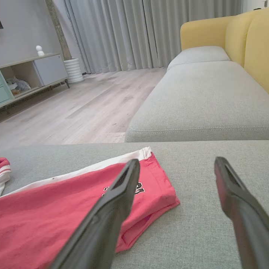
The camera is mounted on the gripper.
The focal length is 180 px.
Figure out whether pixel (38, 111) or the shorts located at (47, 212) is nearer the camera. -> the shorts located at (47, 212)
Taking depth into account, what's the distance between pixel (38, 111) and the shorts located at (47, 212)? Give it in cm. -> 229.8 cm
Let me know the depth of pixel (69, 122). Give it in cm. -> 187.2 cm
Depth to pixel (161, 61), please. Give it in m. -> 3.667 m
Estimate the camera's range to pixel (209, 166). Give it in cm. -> 31.7 cm
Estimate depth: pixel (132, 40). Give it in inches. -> 144.7 in
